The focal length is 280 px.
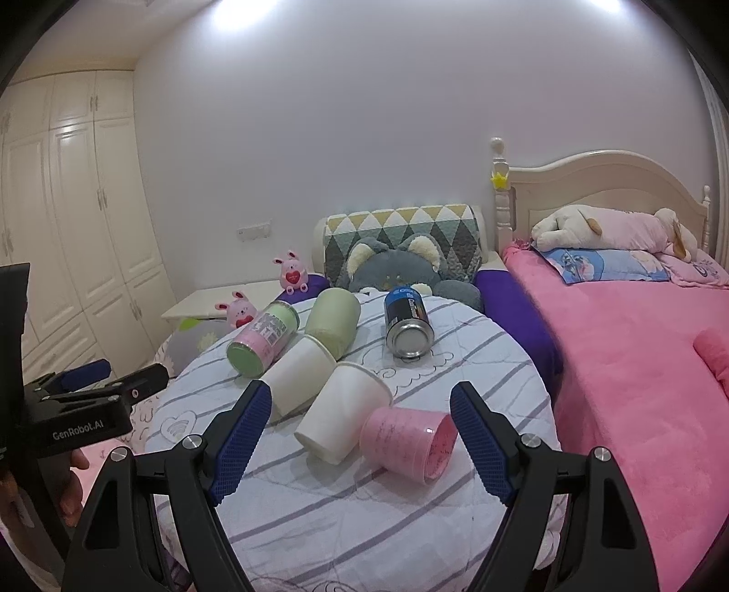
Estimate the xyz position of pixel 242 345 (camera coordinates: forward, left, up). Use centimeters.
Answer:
(37.2, 16.5, -4.7)

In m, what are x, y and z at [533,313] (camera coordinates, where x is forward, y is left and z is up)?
(0.668, -0.476, -0.004)

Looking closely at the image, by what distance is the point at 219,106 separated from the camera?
3.672 ft

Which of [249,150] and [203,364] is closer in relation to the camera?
[203,364]

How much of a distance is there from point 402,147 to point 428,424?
1.210 m

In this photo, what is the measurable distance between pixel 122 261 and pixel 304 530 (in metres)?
2.075

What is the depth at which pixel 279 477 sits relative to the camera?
0.786ft

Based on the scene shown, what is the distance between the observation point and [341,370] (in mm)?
282

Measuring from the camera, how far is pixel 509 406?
26.7 cm

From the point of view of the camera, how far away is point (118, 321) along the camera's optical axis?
137.7cm

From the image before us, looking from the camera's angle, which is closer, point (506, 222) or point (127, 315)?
point (506, 222)

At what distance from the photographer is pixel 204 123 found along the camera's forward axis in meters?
1.182

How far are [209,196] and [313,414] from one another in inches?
64.81

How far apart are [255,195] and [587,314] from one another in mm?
1558

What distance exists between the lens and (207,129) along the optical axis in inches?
47.37

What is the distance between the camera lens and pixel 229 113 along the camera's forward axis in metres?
1.138

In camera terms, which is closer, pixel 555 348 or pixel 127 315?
pixel 555 348

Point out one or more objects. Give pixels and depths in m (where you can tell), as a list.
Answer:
- pale green cup (332, 326): 0.393 m
- blue can (407, 323): 0.363 m
- grey plush cat (392, 269): 1.014 m
- green-and-pink tin (262, 339): 0.392 m
- pink blanket (637, 345)
- pink cup (410, 449): 0.203 m
